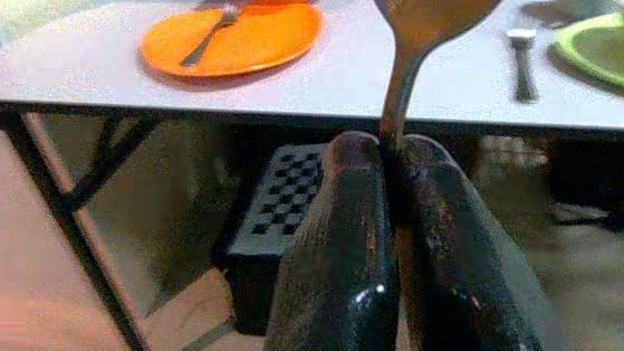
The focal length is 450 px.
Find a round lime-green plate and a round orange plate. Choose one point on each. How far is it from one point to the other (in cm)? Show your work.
Round lime-green plate: pixel (597, 44), depth ≈ 49.3 cm
Round orange plate: pixel (267, 37), depth ≈ 57.8 cm
Difference in the image plane ≈ 37.7 cm
Depth difference = 57.8 - 49.3 = 8.5 cm
Distance = sqrt(difference in the image plane^2 + depth difference^2) = sqrt(37.7^2 + 8.5^2) = 38.6 cm
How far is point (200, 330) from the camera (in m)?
1.00
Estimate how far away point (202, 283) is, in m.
1.10
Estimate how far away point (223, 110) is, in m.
0.44
